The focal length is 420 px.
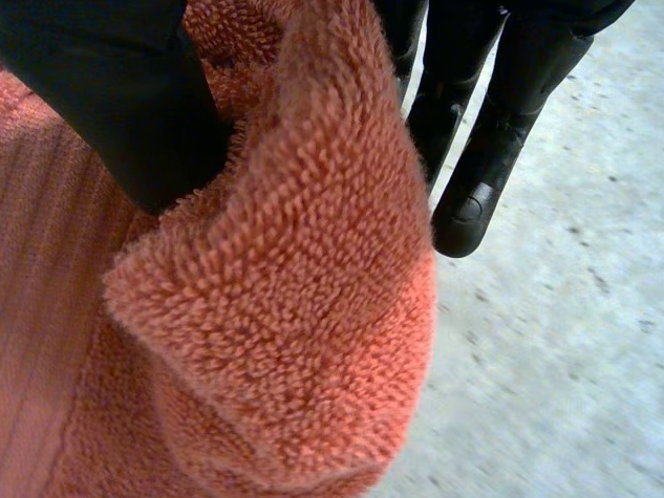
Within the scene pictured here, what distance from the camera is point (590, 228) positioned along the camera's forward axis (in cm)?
58.9

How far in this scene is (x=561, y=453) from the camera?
45.7 cm

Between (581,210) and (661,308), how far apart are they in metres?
0.164

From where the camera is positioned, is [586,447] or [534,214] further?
[534,214]

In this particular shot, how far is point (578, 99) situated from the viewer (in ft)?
2.287

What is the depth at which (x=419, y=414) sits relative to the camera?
45.7cm

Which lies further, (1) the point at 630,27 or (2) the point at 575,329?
(1) the point at 630,27

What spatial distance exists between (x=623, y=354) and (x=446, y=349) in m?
0.230

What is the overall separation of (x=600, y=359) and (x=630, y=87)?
51.6 cm

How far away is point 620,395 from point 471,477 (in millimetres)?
215

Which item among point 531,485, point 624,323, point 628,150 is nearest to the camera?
point 531,485

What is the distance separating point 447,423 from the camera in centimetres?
45.6

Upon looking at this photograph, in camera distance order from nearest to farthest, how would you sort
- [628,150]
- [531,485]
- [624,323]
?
1. [531,485]
2. [624,323]
3. [628,150]

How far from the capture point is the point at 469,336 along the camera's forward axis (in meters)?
0.501

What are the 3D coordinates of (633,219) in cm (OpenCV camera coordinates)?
(44.3, -4.3, 60.5)

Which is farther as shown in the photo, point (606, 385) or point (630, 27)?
point (630, 27)

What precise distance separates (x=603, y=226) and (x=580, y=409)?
0.267 meters

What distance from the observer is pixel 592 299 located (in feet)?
1.779

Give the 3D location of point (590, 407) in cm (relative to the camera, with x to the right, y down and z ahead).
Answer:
(30.1, 18.5, 48.2)

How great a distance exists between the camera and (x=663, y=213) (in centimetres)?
61.7

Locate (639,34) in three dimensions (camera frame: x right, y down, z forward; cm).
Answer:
(59.4, -41.6, 79.4)

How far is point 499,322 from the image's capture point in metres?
0.513

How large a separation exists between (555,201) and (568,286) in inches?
5.21
